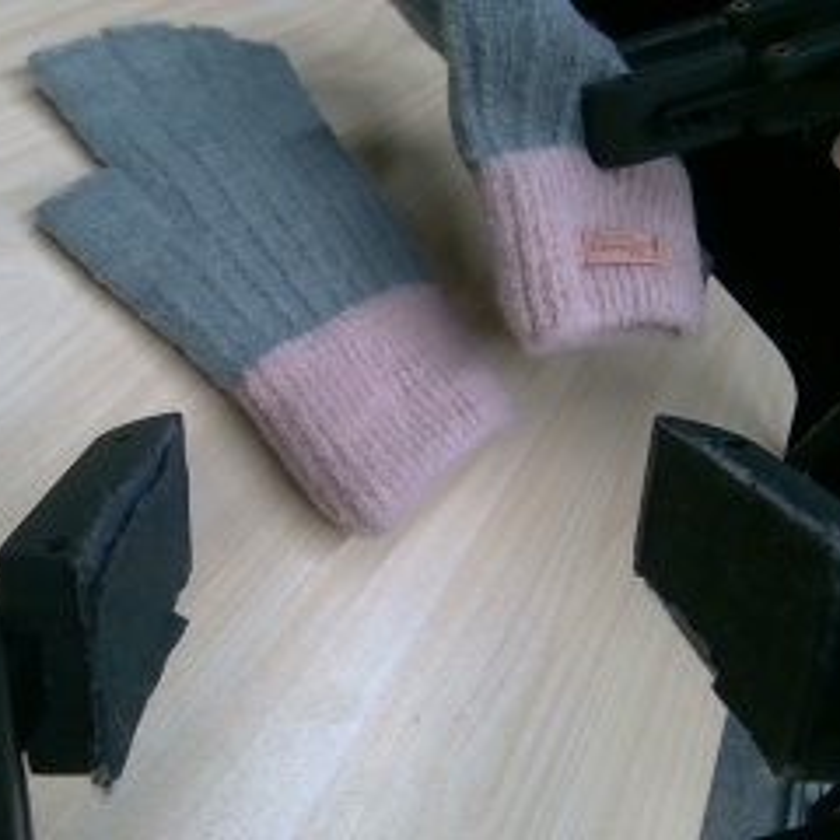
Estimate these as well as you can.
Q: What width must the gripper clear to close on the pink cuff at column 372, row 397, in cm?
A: 5.1
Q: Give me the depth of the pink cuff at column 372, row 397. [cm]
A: 19.8
